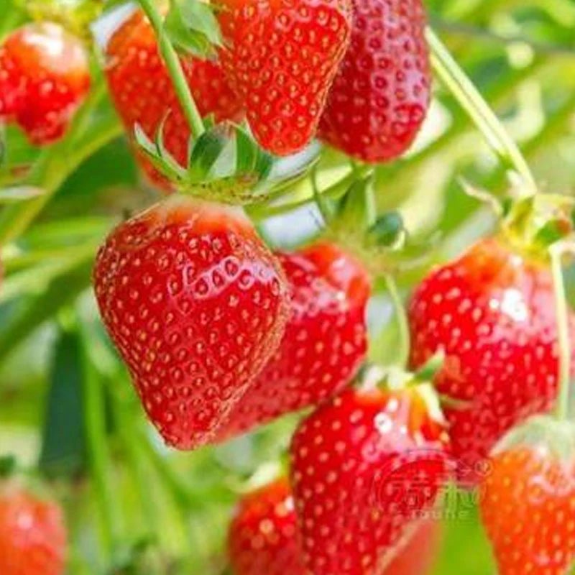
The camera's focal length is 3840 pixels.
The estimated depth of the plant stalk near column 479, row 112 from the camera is 717 mm.
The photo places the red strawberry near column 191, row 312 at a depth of 676 mm.
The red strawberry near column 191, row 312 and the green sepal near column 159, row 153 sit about 32 mm from each other.
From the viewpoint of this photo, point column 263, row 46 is 665 mm away.
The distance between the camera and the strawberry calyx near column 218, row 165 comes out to 661 mm.
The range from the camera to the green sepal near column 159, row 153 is 661 mm.
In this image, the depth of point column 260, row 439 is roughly 980 mm.
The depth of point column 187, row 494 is 901 mm.
